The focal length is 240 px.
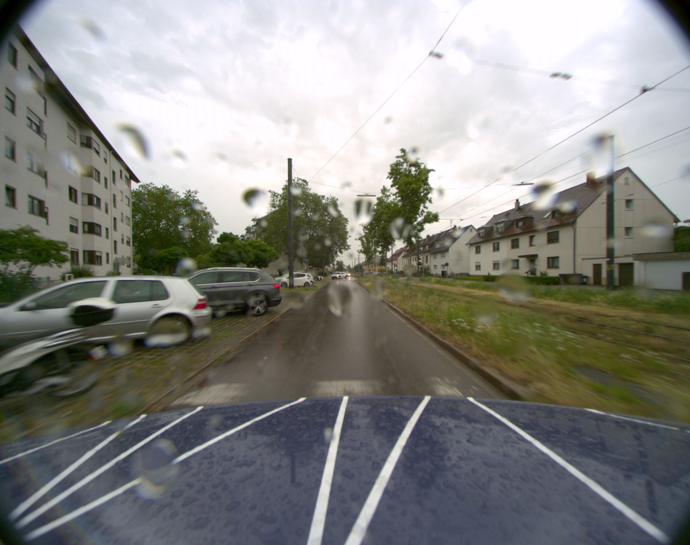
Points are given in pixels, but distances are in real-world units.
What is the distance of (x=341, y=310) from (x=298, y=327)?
10.5 feet

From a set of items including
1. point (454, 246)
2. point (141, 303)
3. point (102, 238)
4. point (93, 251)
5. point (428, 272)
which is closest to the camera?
point (141, 303)

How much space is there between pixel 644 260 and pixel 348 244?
4152 centimetres

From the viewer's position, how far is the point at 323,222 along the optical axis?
149ft

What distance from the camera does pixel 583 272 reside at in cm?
2391

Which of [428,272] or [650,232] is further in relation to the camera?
[428,272]

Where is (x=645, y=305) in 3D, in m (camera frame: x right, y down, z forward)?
(11.01, 1.12, 8.93)

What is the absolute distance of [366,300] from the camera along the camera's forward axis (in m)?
13.2

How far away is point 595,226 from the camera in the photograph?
24.0 m

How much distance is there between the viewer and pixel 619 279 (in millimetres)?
21138

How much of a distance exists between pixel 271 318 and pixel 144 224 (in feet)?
171

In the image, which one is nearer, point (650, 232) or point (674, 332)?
point (674, 332)

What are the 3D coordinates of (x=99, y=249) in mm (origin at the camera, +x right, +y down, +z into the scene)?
(-24927, -2618, 24477)

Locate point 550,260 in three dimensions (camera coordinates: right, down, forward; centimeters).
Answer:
(2321, -162, 2750)

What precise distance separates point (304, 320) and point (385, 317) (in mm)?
2771

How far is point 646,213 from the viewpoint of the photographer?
79.0ft

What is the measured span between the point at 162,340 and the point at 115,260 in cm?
3348

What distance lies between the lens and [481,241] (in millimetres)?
40496

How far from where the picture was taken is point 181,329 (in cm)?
493

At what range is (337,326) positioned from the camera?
7.22 metres

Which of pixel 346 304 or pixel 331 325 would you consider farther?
pixel 346 304

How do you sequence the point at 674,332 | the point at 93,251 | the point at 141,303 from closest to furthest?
the point at 141,303
the point at 674,332
the point at 93,251

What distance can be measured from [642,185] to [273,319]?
36.9 m
